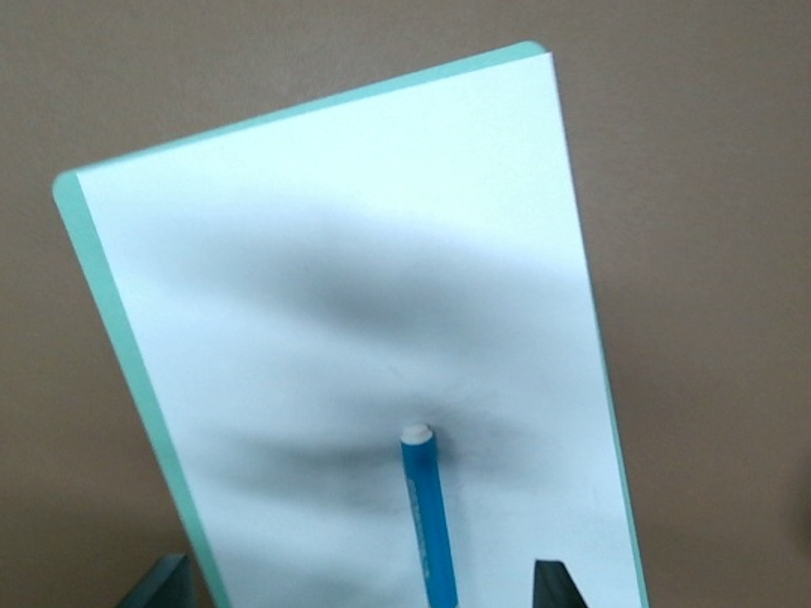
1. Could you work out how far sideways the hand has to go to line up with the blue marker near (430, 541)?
Something like 2.4 cm to the right.
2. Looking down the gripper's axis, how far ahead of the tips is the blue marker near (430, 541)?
That'd be 11.7 cm.
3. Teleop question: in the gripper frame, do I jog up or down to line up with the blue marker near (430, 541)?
Shift down.
